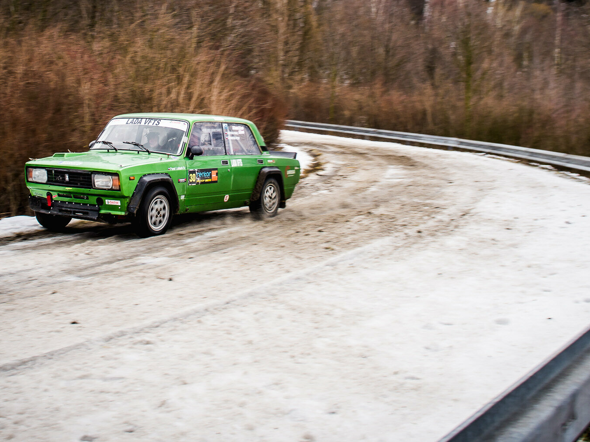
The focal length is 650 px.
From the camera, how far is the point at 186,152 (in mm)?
9603

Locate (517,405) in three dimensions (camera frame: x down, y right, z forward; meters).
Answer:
(0.63, 0.76, 2.21)

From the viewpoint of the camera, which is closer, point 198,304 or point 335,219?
point 198,304

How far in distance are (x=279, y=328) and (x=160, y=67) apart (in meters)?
11.8

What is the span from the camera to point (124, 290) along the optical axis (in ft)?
20.9

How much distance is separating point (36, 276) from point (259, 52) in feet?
61.2

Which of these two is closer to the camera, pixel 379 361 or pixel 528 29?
pixel 379 361

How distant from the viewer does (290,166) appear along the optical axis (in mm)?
11768

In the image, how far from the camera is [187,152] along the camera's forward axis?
31.5 ft

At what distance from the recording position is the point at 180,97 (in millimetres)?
16100

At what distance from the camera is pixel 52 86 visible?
12030 millimetres

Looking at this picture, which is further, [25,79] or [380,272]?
[25,79]

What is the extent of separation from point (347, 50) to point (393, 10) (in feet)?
14.6

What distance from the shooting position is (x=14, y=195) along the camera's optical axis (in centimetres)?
1072

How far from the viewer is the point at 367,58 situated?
134 ft

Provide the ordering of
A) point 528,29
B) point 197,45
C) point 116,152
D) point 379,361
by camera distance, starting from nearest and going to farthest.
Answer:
point 379,361, point 116,152, point 197,45, point 528,29

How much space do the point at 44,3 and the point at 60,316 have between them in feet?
64.1

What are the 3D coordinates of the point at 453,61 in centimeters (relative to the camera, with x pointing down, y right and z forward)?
(-783, 777, 3138)

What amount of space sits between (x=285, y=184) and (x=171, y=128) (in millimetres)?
2561

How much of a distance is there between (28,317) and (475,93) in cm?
2813

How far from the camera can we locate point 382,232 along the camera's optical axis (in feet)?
31.4

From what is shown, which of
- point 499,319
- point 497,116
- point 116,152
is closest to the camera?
point 499,319

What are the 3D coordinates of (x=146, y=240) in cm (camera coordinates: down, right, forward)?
(25, -197, 884)
